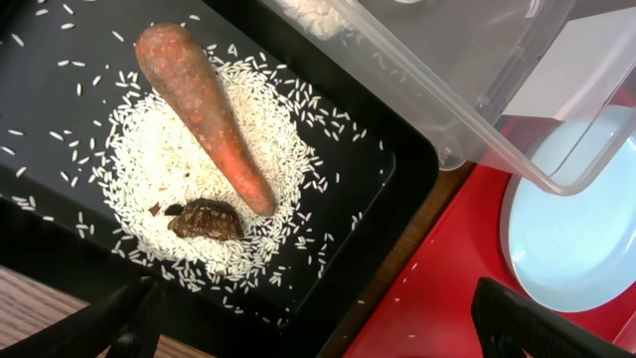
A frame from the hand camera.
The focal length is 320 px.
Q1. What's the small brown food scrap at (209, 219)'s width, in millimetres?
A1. 23 mm, roughly.

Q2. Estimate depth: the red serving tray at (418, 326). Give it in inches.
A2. Looks like 10.9 in.

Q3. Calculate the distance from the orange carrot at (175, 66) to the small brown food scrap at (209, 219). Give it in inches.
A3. It's about 3.5 in.

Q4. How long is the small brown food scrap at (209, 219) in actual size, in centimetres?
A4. 3.7 cm.

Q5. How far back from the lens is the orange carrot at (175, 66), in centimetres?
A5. Looks like 16.5 cm.

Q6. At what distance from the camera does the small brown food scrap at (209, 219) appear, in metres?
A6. Looks like 0.197 m.

